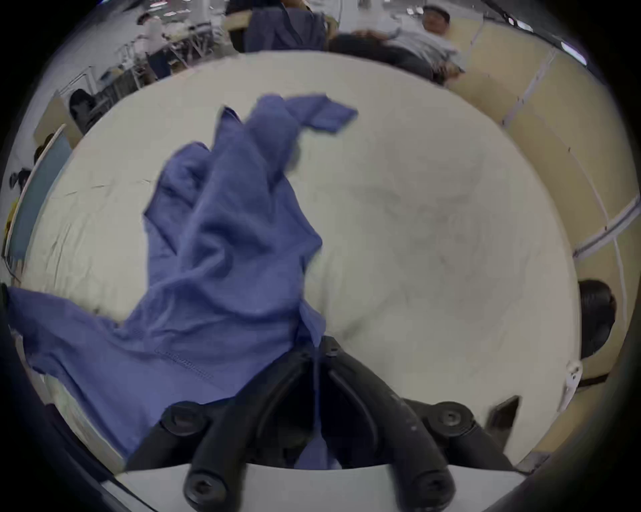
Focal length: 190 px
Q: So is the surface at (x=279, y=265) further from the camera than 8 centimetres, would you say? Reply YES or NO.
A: YES
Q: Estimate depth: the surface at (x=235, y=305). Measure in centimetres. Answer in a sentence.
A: The surface at (x=235, y=305) sits about 11.2 centimetres away.
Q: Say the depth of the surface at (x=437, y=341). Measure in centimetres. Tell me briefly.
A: Estimated at 12.7 centimetres.
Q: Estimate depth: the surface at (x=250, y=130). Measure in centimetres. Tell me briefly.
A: Approximately 14.6 centimetres.
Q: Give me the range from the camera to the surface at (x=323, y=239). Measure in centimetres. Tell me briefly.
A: Maybe 14.7 centimetres.
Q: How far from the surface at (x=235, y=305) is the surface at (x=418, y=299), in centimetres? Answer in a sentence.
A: I'd say 13.7 centimetres.
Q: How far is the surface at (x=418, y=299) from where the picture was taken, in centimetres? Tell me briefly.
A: Maybe 13.8 centimetres.
